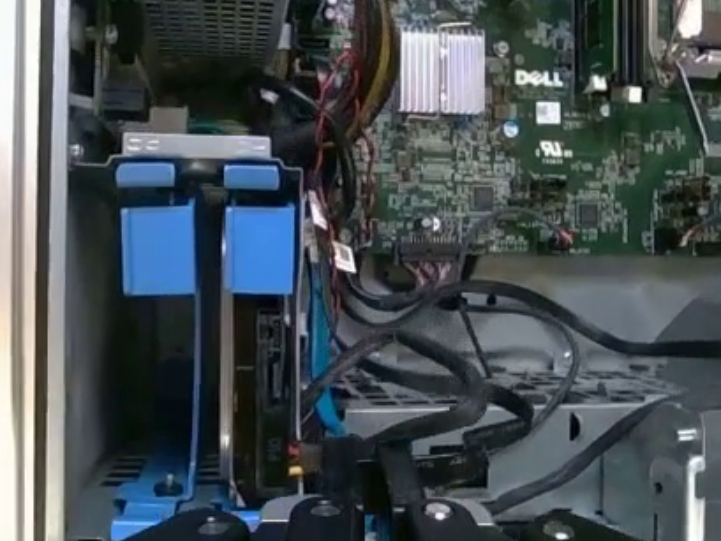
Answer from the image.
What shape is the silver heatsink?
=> Rectangular
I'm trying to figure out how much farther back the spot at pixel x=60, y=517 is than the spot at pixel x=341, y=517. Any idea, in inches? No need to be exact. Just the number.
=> 3
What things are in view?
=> Circuit board, cables, blue drive caddies, metal case, gripper
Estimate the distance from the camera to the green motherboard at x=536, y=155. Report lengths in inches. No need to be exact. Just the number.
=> 15
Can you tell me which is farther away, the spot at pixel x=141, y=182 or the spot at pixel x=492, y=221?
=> spot at pixel x=492, y=221
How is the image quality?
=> The image is slightly soft and grainy, but the main parts are clear.
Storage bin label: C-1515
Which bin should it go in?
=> Bin C-1515
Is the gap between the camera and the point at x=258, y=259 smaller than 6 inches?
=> no
